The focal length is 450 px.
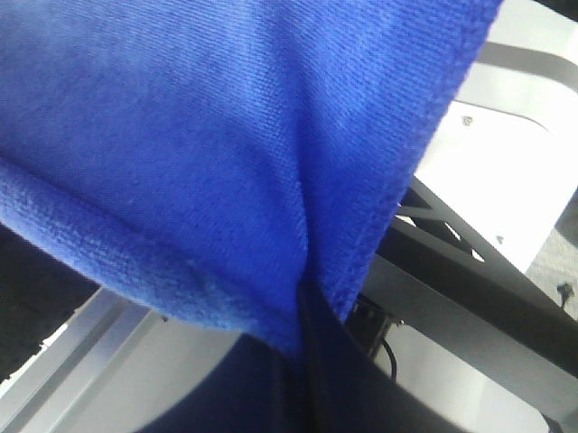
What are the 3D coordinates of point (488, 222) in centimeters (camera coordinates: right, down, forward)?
(19.2, 2.1, 44.0)

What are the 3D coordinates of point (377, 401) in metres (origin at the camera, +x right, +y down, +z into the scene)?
(0.013, 0.030, 0.068)

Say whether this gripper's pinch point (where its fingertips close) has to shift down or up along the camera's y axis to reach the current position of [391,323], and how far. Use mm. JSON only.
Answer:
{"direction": "down", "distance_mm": 72}

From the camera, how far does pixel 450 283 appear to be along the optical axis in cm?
27.6

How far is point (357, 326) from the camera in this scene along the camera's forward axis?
14.86 inches

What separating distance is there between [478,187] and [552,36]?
13.7 cm

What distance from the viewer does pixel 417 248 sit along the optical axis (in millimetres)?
300

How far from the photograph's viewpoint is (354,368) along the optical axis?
78mm

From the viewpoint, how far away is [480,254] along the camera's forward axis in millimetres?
292

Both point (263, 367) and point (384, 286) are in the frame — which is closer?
point (263, 367)

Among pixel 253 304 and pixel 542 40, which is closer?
pixel 253 304

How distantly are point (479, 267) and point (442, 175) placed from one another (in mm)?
156

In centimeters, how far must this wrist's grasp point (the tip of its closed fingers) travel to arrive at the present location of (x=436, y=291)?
18.1

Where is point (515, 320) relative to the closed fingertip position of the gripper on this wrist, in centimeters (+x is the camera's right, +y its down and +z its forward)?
(12.3, 3.4, 12.9)

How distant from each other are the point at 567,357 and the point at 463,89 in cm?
20.6

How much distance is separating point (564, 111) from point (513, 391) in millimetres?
198

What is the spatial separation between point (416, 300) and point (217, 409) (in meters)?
0.253

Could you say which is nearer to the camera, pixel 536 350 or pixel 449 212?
pixel 536 350

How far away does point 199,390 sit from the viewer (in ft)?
0.235

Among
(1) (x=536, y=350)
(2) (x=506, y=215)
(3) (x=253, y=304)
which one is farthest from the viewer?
(2) (x=506, y=215)

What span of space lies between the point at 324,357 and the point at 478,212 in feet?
1.300

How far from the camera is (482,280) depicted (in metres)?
0.272

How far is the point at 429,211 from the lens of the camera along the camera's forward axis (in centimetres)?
34.1

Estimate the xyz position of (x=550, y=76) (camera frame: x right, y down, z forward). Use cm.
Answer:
(18.6, -8.9, 32.6)

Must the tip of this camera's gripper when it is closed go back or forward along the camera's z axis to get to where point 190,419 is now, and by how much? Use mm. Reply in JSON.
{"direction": "back", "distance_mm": 58}

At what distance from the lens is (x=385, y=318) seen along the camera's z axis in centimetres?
37.2

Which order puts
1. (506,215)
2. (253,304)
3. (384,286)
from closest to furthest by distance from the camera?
1. (253,304)
2. (384,286)
3. (506,215)
